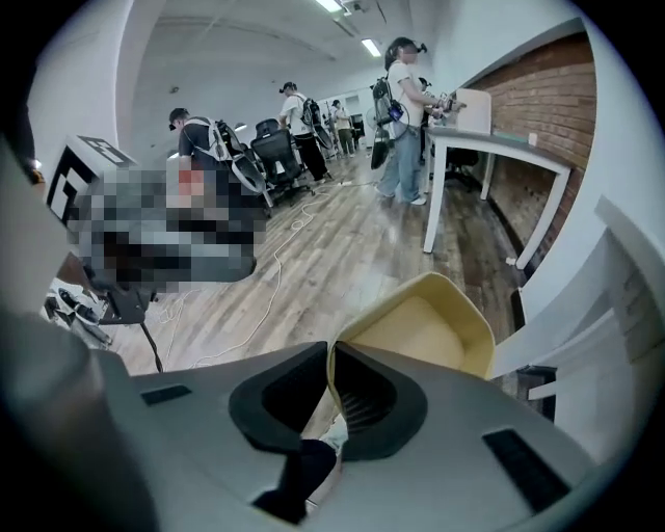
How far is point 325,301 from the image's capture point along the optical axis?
937mm

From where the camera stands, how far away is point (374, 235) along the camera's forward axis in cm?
127.3

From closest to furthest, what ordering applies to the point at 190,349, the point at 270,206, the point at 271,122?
1. the point at 190,349
2. the point at 271,122
3. the point at 270,206

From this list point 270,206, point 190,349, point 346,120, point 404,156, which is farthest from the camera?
point 346,120

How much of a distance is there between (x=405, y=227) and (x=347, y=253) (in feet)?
1.870

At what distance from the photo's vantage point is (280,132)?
5.158ft

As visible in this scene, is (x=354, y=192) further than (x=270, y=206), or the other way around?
(x=270, y=206)

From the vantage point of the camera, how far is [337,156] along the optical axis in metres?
4.195

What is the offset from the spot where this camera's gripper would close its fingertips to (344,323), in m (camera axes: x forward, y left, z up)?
(0.702, -0.092, -0.262)

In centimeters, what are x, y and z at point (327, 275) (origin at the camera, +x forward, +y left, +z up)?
(108.3, 0.4, -7.7)

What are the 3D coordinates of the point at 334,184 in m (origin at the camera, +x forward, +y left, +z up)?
(2.508, -0.096, 1.368)

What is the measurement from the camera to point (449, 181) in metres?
1.716

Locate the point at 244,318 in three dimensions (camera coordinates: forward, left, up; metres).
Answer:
(0.989, 0.581, -0.373)

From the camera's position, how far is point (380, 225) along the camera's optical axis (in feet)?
4.421

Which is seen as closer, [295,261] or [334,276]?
[334,276]

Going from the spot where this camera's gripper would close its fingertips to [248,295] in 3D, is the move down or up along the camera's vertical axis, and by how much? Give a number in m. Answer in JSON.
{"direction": "down", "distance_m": 0.187}

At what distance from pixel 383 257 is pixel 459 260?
529 millimetres

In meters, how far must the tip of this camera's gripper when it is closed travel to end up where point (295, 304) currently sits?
0.915

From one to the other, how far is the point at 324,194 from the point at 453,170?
1882mm

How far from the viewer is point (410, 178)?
1308 mm

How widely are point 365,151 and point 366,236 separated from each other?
4870 mm

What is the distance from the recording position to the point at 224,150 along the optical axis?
1220 mm

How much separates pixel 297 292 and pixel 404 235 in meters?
0.937

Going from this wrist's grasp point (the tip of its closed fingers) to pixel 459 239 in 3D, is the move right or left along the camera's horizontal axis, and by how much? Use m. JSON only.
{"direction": "right", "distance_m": 1.019}

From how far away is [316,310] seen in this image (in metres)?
0.911

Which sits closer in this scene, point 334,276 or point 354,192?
point 334,276

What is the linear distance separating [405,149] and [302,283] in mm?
1437
